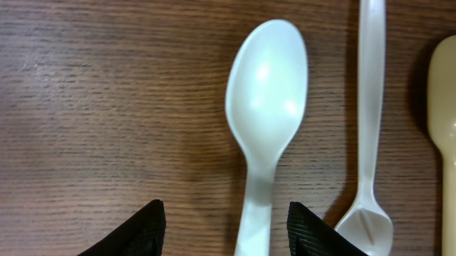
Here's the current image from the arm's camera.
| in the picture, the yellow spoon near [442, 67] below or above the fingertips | above |
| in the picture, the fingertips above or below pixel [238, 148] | below |
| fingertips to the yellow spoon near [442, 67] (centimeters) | 11.0 |
